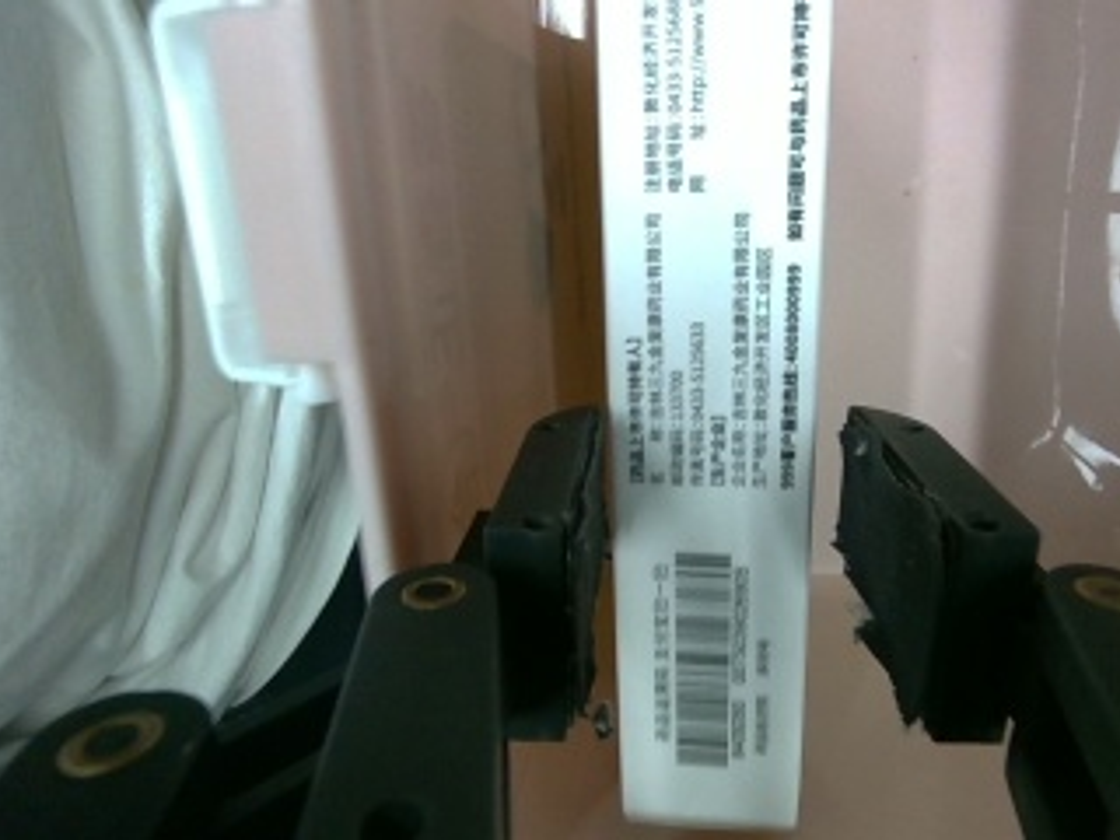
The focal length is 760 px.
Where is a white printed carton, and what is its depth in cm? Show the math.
Pixel: (712, 264)
Opposite edges: (610, 414), (813, 414)
Size in the image = 813 − 610 = 203 px
Actual size ≈ 2.7 cm
Distance from the camera = focal length × actual size / size in the image = 760 × 2.7 / 203 = 10.1 cm
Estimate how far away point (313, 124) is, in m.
0.07
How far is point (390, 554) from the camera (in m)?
0.07
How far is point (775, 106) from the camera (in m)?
0.09
